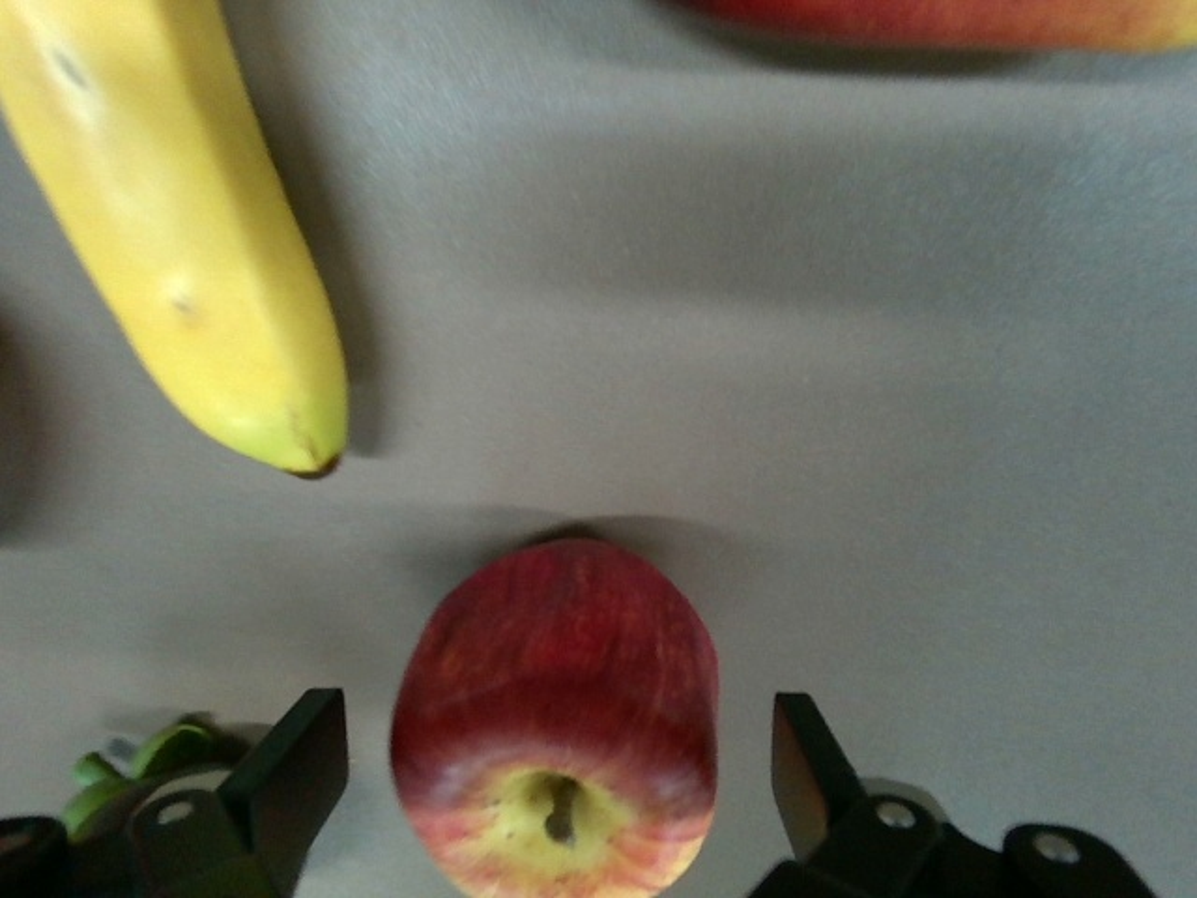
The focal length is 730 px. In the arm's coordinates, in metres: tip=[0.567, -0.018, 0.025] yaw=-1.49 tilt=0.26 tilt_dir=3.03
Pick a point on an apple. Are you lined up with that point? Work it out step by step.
Apple: pixel (558, 721)
Going straight down, the gripper lands at: (559, 731)
Error right in the image ≈ 0.003 m
Error up in the image ≈ 0.029 m
Image right, in the arm's axes = (cos(yaw), sin(yaw)) = (cos(-1.49), sin(-1.49)) = (0.081, -0.997)
Image up, in the arm's axes = (-sin(yaw), cos(yaw)) = (0.997, 0.081)
Move = error right × image right + error up × image up = 0.003 × (0.081, -0.997) + 0.029 × (0.997, 0.081) = (0.029, -0.001) m
Target = tip + move = (0.567, -0.018) + (0.029, -0.001) = (0.596, -0.019) m
Length of the move = √(0.029² + (-0.001)²) = 0.029 m
Lined up (within 0.02 m)? 0.029 ≥ 0.02, so no
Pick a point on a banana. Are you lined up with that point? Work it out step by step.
Banana: pixel (176, 223)
Going straight down, the gripper lands at: (559, 731)
Error right in the image ≈ -0.062 m
Error up in the image ≈ 0.111 m
Image right, in the arm's axes = (cos(yaw), sin(yaw)) = (cos(-1.49), sin(-1.49)) = (0.081, -0.997)
Image up, in the arm's axes = (-sin(yaw), cos(yaw)) = (0.997, 0.081)
Move = error right × image right + error up × image up = -0.062 × (0.081, -0.997) + 0.111 × (0.997, 0.081) = (0.106, 0.071) m
Target = tip + move = (0.567, -0.018) + (0.106, 0.071) = (0.673, 0.053) m
Length of the move = √(0.106² + 0.071²) = 0.128 m
Lined up (within 0.02 m)? 0.128 ≥ 0.02, so no
